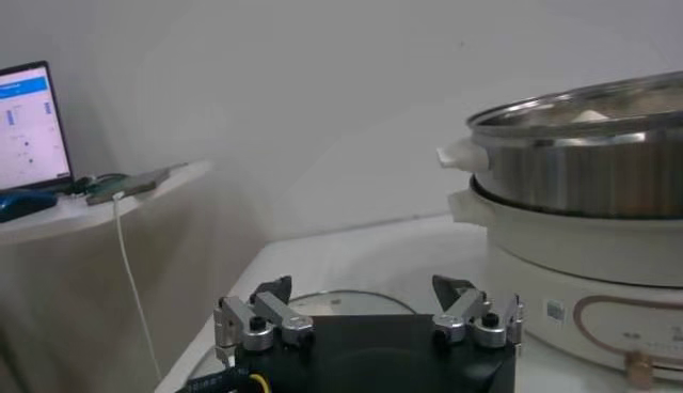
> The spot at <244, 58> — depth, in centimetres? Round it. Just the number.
69
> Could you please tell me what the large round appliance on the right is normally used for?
Cooking or steaming food
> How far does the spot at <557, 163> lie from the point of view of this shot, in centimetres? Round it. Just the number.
27
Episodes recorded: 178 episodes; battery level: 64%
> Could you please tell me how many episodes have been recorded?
So far, 178 episodes have been recorded.
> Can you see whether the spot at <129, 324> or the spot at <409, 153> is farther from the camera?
spot at <129, 324>
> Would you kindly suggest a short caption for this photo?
Robot gripper facing a white tabletop
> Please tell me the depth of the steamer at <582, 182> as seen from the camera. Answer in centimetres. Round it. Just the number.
26
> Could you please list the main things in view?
In view are a laptop screen, a white cable, a white shelf, a white table, a round lid, a cooking appliance with a metal pot, and a two-fingered gripper.
